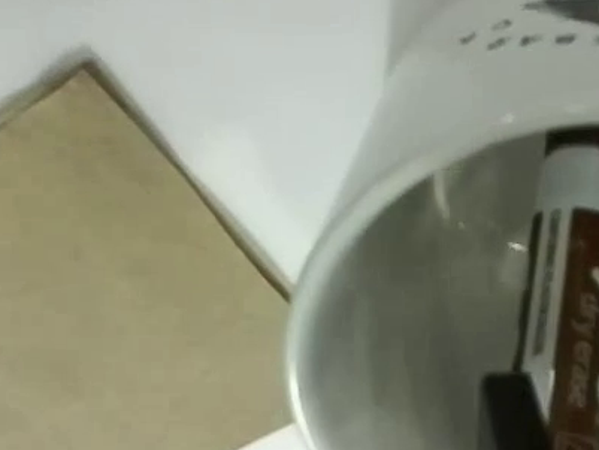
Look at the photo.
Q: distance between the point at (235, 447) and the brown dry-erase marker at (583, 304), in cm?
About 13.9 centimeters apart.
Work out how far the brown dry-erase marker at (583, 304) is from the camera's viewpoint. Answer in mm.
Maybe 188 millimeters.
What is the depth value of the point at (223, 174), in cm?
The point at (223, 174) sits about 25.7 centimeters away.
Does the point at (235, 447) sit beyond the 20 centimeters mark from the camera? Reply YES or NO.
YES
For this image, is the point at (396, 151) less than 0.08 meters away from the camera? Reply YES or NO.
NO
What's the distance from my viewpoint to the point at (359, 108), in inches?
That's 9.6 inches.
